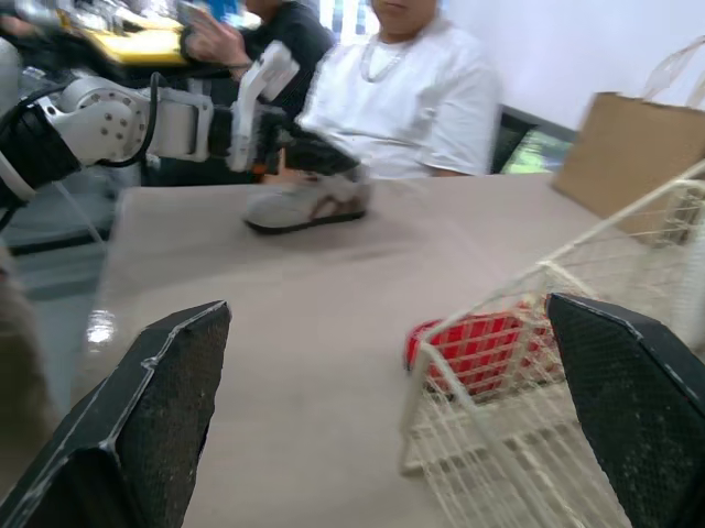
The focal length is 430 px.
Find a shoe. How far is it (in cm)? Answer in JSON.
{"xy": [320, 200], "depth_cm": 47.9}
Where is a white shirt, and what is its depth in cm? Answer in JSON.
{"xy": [426, 118], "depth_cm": 84.5}
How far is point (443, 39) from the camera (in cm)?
84.7
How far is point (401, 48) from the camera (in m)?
0.879
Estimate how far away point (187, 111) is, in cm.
39.1
